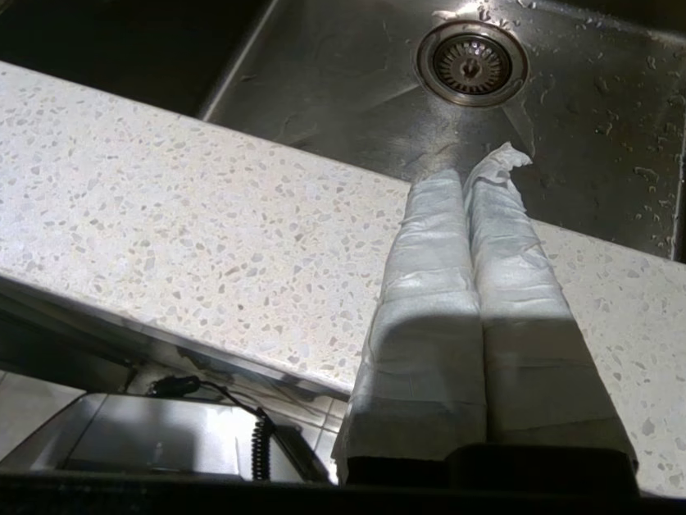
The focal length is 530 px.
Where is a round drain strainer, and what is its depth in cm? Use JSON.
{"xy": [469, 56], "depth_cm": 59.8}
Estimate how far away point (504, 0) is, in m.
0.640
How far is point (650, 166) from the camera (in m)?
0.541
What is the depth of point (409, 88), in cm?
57.5
